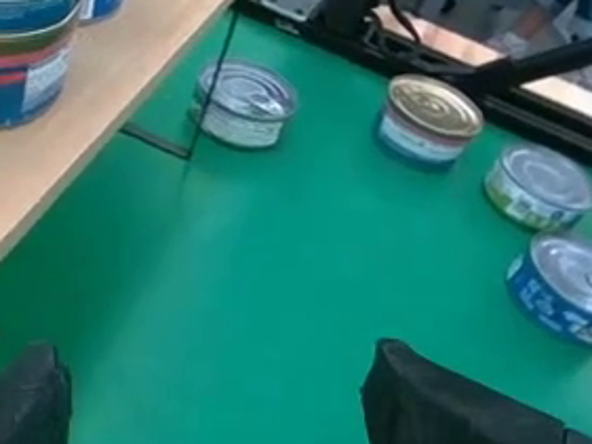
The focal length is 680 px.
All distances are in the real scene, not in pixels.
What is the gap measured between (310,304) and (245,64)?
23.5cm

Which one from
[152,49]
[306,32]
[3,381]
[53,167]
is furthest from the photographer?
[306,32]

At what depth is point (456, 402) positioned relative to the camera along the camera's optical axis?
86mm

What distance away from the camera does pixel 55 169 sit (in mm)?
230

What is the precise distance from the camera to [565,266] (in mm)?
543

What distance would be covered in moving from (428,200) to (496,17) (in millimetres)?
2841

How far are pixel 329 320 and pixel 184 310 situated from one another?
0.326 feet

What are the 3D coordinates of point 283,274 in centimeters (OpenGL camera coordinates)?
(-1.0, -3.7, -47.9)

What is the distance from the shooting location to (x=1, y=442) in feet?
0.21

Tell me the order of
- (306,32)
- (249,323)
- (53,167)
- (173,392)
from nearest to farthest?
(53,167)
(173,392)
(249,323)
(306,32)

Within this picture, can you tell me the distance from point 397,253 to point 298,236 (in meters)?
0.08

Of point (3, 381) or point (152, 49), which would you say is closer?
point (3, 381)

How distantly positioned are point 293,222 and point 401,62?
28.8 cm

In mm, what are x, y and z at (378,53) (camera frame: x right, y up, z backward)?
(79, 171, -738)

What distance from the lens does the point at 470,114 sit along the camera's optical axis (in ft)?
2.11

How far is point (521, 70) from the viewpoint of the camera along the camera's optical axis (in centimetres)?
72.0

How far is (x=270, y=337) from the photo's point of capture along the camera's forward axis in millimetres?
434

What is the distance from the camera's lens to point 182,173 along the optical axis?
520 millimetres

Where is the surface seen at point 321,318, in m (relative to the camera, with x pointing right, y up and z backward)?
(0.015, -0.064, -0.462)

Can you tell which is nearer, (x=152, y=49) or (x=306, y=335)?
(x=152, y=49)

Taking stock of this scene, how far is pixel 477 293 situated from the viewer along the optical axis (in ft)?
1.77

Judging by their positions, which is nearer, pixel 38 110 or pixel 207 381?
pixel 38 110

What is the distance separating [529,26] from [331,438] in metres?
2.64
